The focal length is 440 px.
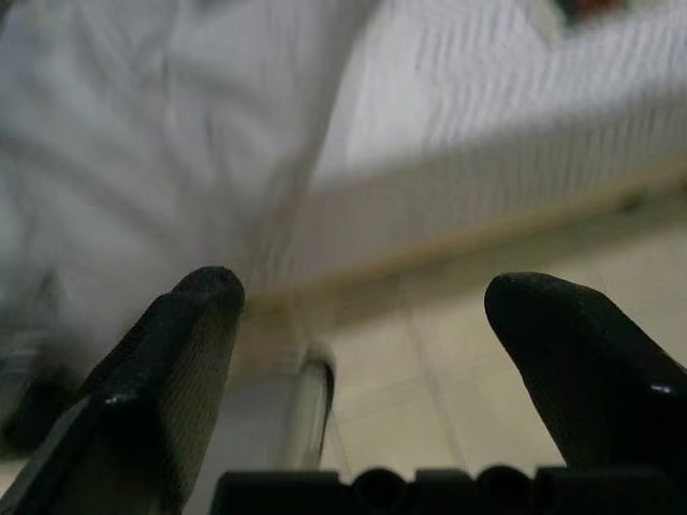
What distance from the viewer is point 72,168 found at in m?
0.28

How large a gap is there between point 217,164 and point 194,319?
10.12 inches

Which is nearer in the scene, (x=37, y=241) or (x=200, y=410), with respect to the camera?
(x=200, y=410)

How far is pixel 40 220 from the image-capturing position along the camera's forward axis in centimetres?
29.4

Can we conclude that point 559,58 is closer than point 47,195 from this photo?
No

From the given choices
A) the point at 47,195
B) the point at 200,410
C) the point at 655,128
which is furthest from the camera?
the point at 655,128

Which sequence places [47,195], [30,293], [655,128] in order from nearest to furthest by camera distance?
1. [47,195]
2. [30,293]
3. [655,128]

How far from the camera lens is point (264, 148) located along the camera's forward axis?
31.9 cm

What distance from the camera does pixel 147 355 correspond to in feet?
0.21

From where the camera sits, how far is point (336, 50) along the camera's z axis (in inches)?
13.39

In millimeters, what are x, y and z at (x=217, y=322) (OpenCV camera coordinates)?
(-24, 13, 83)

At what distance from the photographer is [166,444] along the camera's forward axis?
0.207 feet

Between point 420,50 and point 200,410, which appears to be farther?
point 420,50

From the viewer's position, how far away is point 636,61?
15.61 inches

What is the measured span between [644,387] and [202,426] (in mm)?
68

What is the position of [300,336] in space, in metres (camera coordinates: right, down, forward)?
(-0.074, 0.136, 0.711)

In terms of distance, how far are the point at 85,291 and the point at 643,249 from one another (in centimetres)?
89.7

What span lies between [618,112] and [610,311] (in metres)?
0.48

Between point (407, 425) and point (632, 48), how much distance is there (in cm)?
55.8

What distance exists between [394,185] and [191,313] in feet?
1.25

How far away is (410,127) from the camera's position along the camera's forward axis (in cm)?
36.7

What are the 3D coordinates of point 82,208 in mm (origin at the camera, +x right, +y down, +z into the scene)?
(-177, -30, 291)

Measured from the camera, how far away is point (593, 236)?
81.1cm
